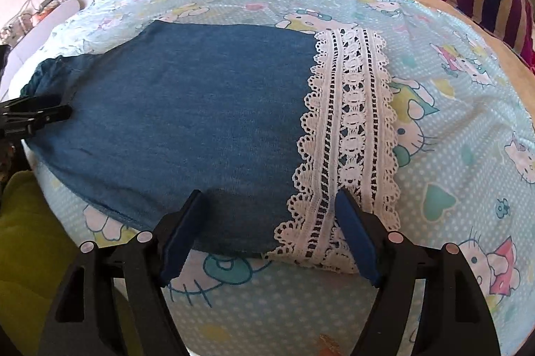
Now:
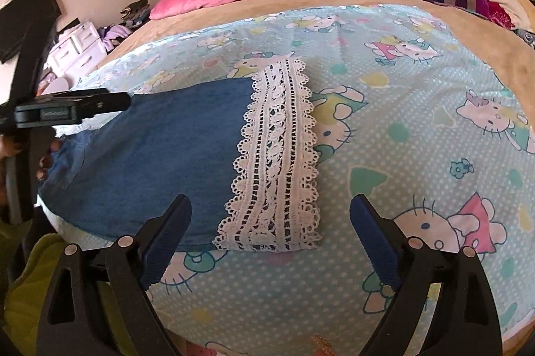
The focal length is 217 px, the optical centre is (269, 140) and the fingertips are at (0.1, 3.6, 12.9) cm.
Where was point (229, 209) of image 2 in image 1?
[293, 211]
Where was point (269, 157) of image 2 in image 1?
[343, 150]
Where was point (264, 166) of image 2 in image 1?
[336, 161]
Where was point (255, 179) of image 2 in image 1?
[323, 175]
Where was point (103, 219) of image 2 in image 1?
[87, 176]
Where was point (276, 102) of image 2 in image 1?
[352, 77]
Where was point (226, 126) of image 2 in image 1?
[279, 87]
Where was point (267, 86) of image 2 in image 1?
[334, 51]
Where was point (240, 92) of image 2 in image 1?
[298, 49]
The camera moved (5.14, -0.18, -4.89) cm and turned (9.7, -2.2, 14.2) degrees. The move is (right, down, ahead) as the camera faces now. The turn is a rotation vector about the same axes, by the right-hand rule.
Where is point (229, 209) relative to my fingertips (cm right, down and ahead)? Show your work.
Same point in image 1: (293, 211)
Lens distortion: small
Corrected for the turn = (293, 211) rotated by (-9.7, 2.2, -14.2) degrees = (326, 245)
Shift in x = 326 − 229 = 97 px
Pixels from centre = 326 − 269 = 57 px
Depth = (focal length × move right − pixels from centre × move ahead) / shift = (217 × 5.14 − 57 × (-4.89)) / 97 = (1115.38 − (-278.73)) / 97 = 1394.11 / 97 = 14.4 cm
Right of the camera ≈ -2.7 cm
Down from the camera ≈ 4.8 cm
From the fingertips = (right, down, depth) − fingertips = (-2.7, 4.8, 14.4) − (0.1, 3.6, 12.9) = (-2.8, 1.2, 1.5) cm
Is that point where the fingertips would close? maybe
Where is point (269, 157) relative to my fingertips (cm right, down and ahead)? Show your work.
Same point in image 1: (343, 150)
Lens distortion: small
Corrected for the turn = (343, 150) rotated by (-9.7, 2.2, -14.2) degrees = (358, 167)
Shift in x = 358 − 269 = 89 px
Pixels from centre = 358 − 269 = 89 px
Depth = (focal length × move right − pixels from centre × move ahead) / shift = (217 × 5.14 − 89 × (-4.89)) / 89 = (1115.38 − (-435.21)) / 89 = 1550.59 / 89 = 17.4 cm
Right of the camera = (x − centre x) × depth / focal length = (269 − 269) × 17.4 / 217 = 0.0 cm
Down from the camera = (y − centre y) × depth / focal length = (157 − 140) × 17.4 / 217 = 1.4 cm
From the fingertips = (right, down, depth) − fingertips = (0.0, 1.4, 17.4) − (0.1, 3.6, 12.9) = (-0.1, -2.2, 4.5) cm
Is that point where the fingertips would close? no
